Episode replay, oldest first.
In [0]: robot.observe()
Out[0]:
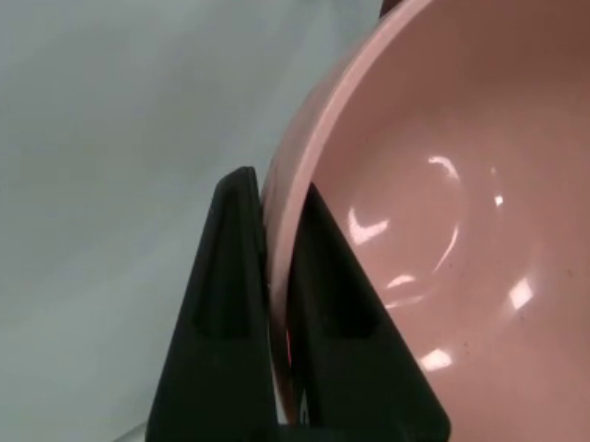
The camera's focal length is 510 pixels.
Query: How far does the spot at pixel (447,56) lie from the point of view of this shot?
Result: Approx. 0.138 meters.
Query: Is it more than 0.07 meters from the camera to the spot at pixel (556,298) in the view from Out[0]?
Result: Yes.
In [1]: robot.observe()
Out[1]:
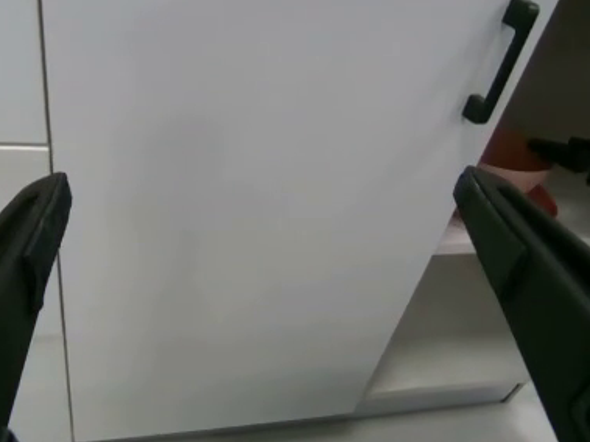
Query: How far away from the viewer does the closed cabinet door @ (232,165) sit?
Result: Approx. 0.421 meters.
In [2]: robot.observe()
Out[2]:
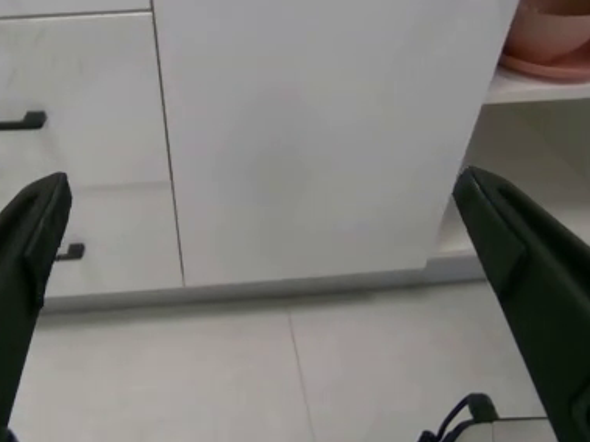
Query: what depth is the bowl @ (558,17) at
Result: Approx. 0.664 meters.
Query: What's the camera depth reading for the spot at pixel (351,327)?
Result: Approx. 0.866 meters.
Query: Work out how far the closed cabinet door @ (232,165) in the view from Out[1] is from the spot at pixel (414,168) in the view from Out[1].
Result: Approx. 0.171 meters.
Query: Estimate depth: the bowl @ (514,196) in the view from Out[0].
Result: Approx. 0.176 meters.
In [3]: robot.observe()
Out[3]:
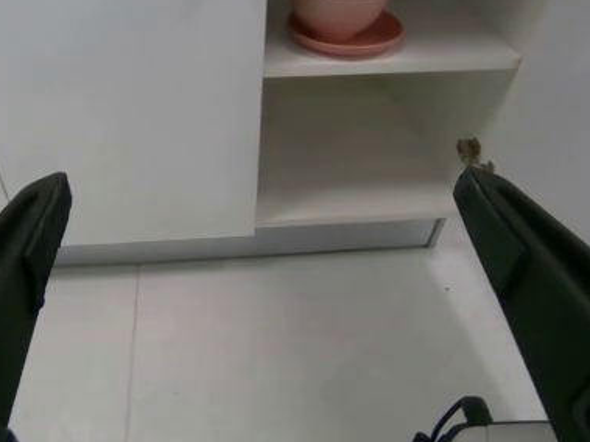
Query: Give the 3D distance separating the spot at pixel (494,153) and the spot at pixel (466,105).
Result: Approx. 0.103 meters.
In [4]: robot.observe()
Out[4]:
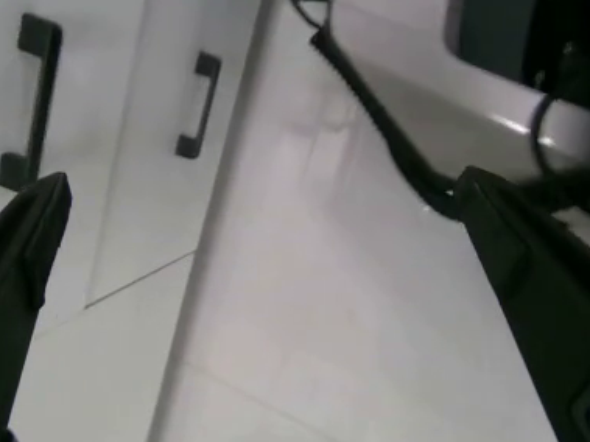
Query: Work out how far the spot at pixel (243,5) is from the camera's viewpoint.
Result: Approx. 0.465 meters.
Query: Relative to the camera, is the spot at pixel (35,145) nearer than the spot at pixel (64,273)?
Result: Yes.
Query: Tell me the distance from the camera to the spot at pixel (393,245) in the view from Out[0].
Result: Approx. 0.173 meters.
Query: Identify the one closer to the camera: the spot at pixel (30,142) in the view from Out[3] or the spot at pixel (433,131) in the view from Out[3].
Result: The spot at pixel (30,142) in the view from Out[3].
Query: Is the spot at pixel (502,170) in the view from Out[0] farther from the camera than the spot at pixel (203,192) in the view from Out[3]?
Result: No.
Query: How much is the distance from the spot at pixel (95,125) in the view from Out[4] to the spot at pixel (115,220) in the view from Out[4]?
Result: Approx. 0.086 meters.
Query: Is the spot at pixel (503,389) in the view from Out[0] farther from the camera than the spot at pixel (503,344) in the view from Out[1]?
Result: No.
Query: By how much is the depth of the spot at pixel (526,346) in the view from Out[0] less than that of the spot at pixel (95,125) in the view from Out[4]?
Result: 0.158 meters.
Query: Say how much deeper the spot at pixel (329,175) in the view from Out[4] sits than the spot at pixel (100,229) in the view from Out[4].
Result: Approx. 0.273 meters.
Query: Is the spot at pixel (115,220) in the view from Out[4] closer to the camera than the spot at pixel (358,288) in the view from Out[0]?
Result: No.
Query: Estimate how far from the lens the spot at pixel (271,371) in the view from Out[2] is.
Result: Approx. 0.795 meters.
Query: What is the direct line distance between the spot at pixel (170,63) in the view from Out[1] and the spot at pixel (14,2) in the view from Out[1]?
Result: Approx. 0.104 meters.
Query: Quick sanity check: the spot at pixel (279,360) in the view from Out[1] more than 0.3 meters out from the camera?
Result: Yes.
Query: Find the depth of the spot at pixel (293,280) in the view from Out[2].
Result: Approx. 0.871 meters.
